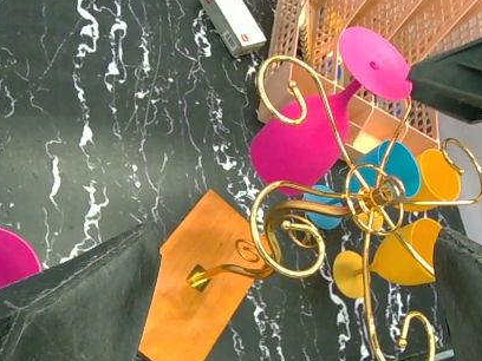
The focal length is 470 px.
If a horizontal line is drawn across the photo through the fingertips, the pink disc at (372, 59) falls above it.
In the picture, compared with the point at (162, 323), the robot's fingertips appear higher.
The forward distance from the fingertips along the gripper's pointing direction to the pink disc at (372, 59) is 0.24 metres.
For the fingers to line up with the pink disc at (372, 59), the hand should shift 0.06 metres right.
